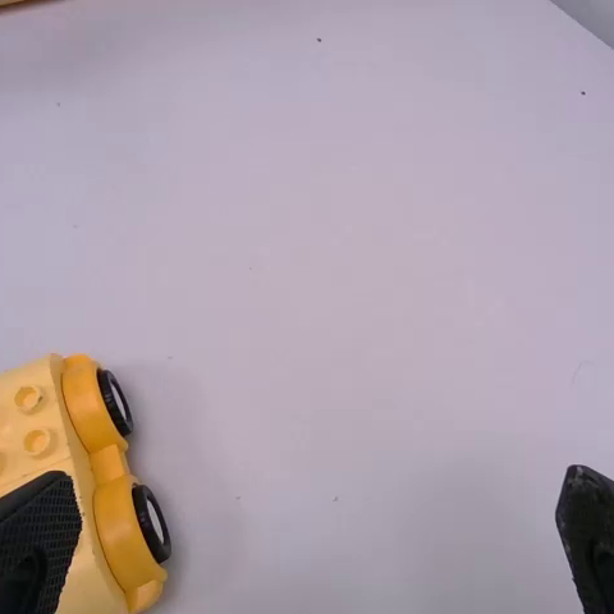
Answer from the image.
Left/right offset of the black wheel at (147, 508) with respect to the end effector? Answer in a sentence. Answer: For the fingers to line up with the black wheel at (147, 508), the hand should shift 55 millimeters left.
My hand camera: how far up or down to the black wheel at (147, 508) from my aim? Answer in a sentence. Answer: In the end effector's frame, the black wheel at (147, 508)'s up/down displacement from the approach line is 57 millimeters down.
